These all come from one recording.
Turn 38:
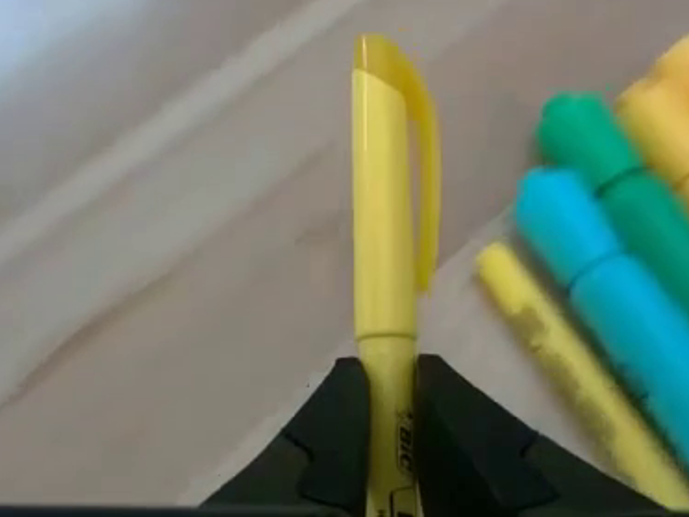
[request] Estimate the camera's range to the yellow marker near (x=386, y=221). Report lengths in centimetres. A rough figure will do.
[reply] 11
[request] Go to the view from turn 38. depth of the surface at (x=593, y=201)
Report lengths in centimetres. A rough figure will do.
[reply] 15
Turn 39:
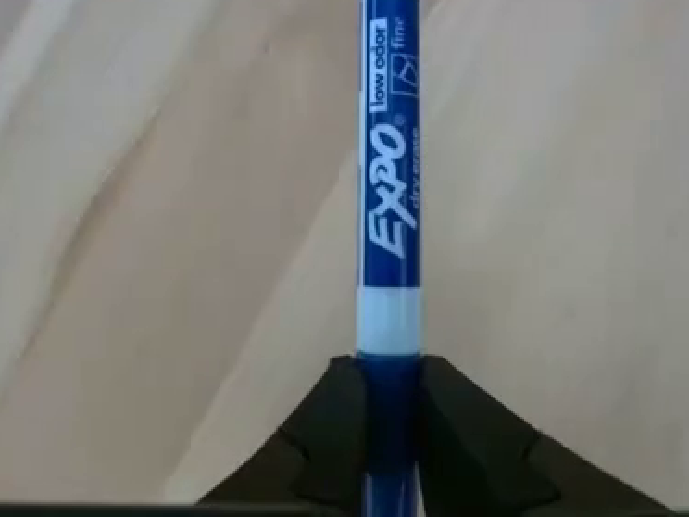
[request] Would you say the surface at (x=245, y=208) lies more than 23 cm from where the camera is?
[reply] No
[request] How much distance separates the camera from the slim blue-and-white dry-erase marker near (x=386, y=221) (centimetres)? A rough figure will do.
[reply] 10
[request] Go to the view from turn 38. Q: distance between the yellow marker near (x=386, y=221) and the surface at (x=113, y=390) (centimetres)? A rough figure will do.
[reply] 8
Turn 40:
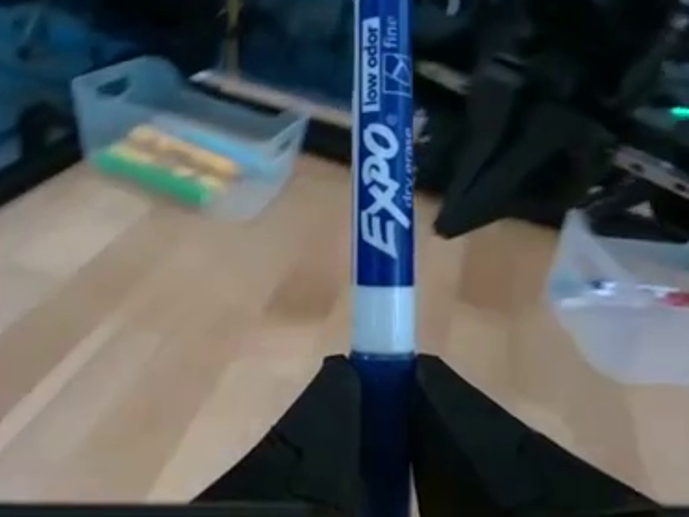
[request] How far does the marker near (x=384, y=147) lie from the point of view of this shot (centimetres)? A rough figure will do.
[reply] 11
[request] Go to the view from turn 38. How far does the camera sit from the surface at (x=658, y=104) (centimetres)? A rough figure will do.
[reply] 16
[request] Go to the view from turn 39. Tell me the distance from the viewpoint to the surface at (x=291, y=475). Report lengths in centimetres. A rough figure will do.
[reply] 6
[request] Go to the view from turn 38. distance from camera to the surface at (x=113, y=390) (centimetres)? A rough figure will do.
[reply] 15
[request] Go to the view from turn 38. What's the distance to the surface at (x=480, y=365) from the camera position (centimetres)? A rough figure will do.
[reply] 14
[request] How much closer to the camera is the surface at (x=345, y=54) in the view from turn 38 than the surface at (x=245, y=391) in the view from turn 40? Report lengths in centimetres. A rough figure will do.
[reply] 20
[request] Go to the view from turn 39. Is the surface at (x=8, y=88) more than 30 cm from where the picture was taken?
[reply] No
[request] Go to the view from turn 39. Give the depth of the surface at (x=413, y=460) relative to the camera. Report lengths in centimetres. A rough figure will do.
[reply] 8
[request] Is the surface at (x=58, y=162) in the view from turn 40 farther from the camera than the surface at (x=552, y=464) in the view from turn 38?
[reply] Yes
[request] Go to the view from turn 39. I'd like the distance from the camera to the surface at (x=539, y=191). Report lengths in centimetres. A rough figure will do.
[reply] 14
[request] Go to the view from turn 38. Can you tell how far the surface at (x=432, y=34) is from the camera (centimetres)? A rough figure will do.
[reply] 19
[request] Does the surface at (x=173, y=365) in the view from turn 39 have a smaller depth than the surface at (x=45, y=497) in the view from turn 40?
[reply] Yes
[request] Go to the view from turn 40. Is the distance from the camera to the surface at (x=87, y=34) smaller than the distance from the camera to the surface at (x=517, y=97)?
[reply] No
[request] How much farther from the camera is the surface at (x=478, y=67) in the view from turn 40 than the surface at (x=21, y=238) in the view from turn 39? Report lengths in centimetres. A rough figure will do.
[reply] 18
